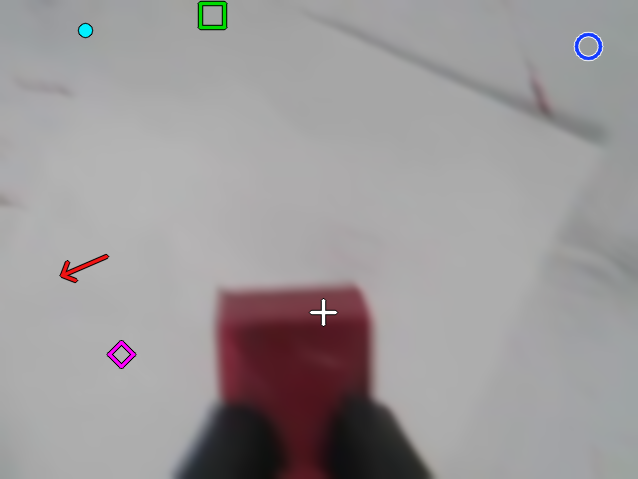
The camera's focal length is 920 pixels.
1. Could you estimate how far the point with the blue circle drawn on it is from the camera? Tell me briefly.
Looks like 0.191 m.
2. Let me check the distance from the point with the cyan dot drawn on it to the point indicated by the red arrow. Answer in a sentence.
I get 0.051 m.
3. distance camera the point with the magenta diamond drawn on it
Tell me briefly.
Approximately 0.198 m.
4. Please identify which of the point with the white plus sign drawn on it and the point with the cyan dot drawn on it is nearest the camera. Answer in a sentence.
Going with the point with the white plus sign drawn on it.
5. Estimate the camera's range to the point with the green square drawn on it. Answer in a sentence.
That's 0.188 m.
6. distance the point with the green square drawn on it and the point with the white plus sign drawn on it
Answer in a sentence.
That's roughly 0.087 m.
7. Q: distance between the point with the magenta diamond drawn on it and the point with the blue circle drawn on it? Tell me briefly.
Approximately 0.117 m.
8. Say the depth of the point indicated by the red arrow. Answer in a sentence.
It's about 0.195 m away.
